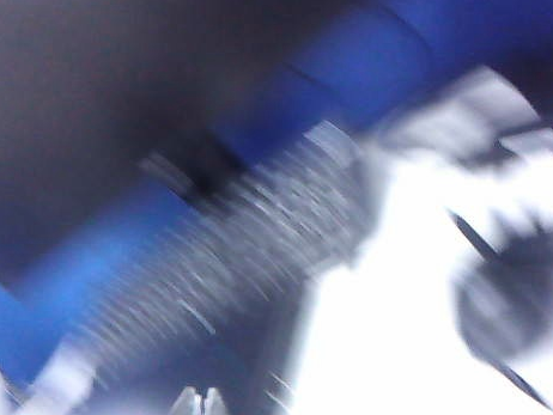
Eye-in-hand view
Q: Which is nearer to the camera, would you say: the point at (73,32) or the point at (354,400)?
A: The point at (354,400)
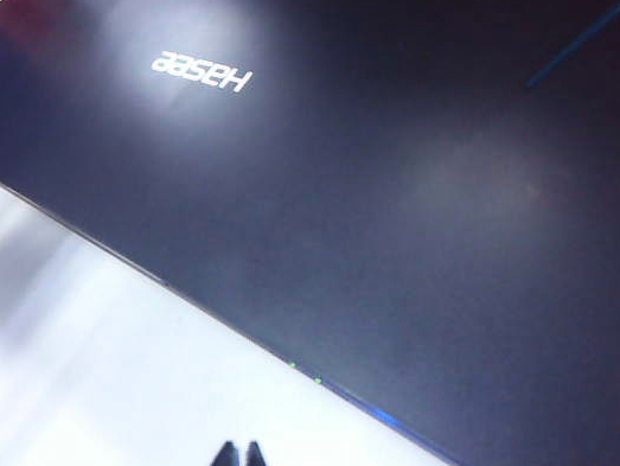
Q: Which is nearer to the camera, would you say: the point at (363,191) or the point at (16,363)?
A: The point at (363,191)
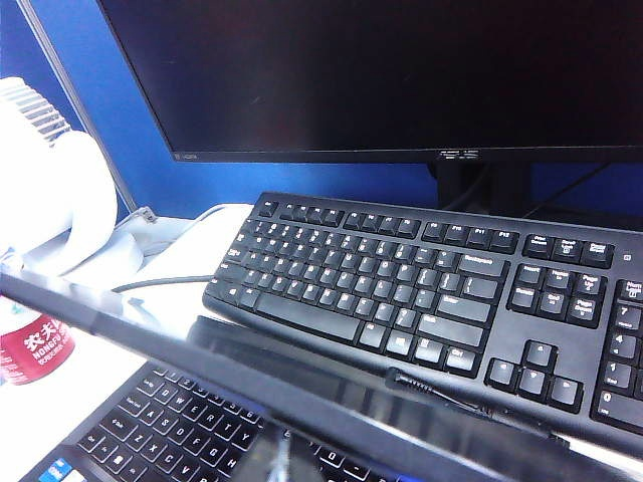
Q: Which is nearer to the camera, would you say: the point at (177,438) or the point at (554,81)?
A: The point at (554,81)
